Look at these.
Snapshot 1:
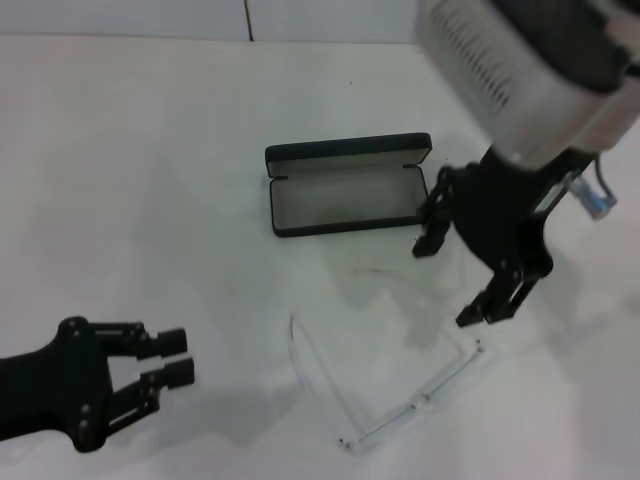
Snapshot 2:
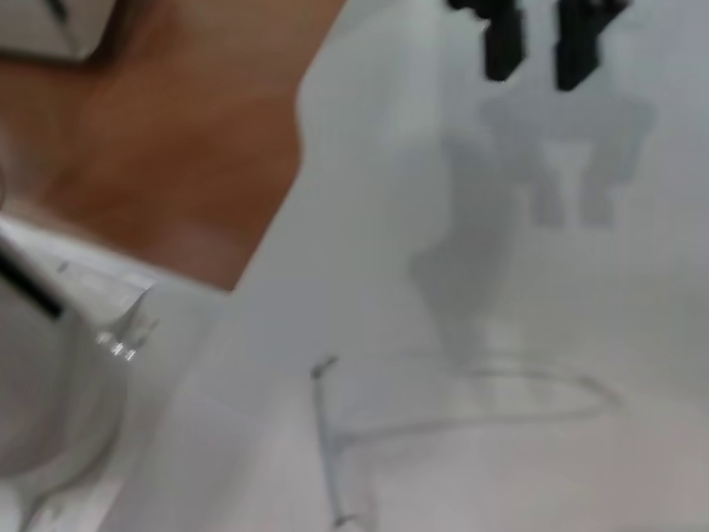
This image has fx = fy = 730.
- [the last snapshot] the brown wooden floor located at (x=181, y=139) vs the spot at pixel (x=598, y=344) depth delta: 98.5 cm
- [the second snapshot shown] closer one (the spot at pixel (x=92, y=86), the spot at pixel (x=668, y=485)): the spot at pixel (x=668, y=485)
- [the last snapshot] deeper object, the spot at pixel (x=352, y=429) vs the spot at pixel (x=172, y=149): the spot at pixel (x=172, y=149)
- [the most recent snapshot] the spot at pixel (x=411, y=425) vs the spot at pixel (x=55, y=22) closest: the spot at pixel (x=411, y=425)
